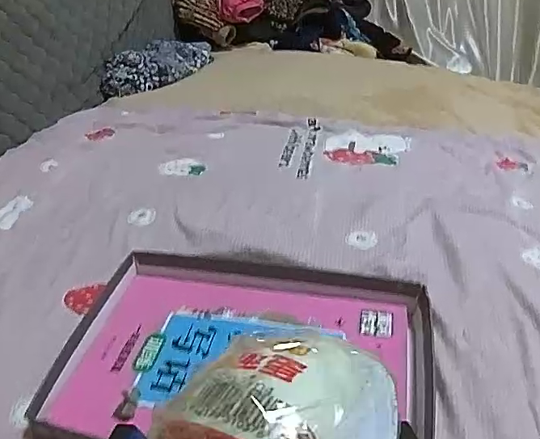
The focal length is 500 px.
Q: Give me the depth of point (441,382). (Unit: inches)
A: 15.4 inches from the camera.
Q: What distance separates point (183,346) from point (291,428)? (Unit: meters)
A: My estimate is 0.370 meters.
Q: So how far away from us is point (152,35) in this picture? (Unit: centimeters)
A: I'd estimate 154.3 centimeters.
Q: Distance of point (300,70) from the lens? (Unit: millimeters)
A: The depth is 1400 millimeters.
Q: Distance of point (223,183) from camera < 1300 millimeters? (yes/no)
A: Yes.
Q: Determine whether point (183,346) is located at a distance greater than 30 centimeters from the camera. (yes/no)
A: Yes.
